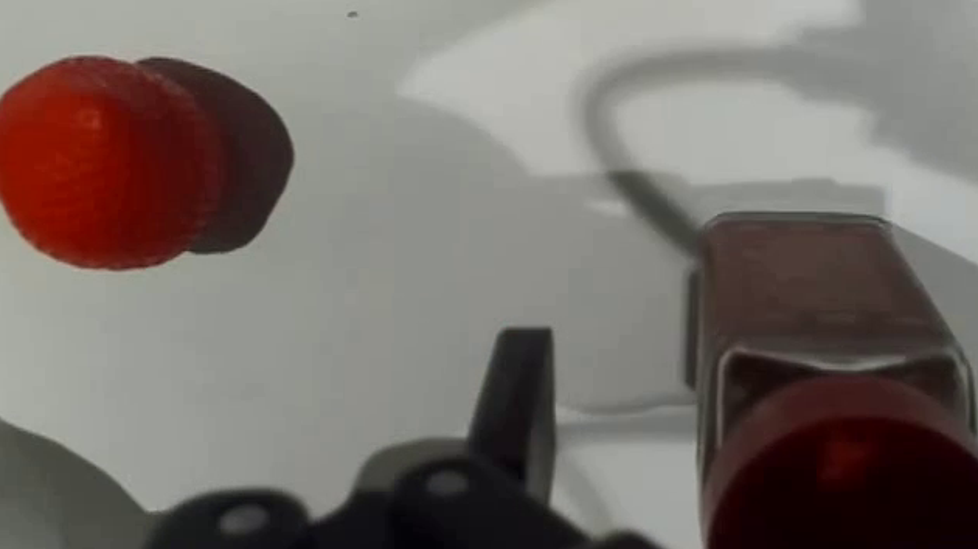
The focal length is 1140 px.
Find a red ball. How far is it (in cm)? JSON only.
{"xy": [101, 154], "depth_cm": 21.5}
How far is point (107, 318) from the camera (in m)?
0.27
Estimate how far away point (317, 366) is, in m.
0.28
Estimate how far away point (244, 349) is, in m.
0.27
